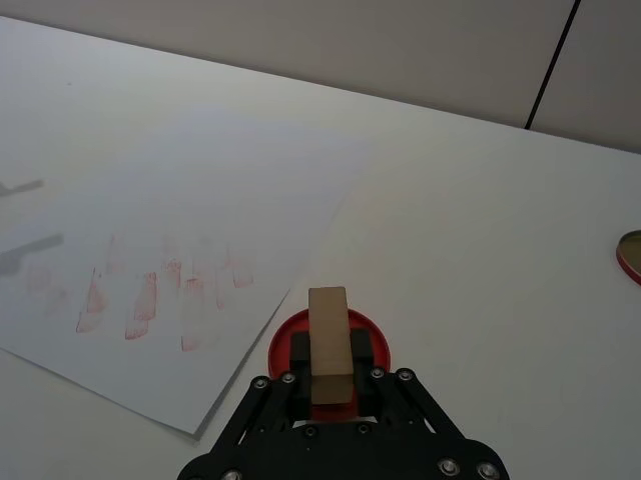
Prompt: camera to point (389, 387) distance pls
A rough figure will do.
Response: It's 14 cm away.

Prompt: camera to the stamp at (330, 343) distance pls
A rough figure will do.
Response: It's 17 cm away.

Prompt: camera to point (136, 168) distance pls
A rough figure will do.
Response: It's 35 cm away.

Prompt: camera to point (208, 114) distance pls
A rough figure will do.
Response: It's 42 cm away.

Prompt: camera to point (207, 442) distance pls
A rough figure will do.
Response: It's 19 cm away.

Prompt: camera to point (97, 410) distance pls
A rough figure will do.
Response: It's 20 cm away.

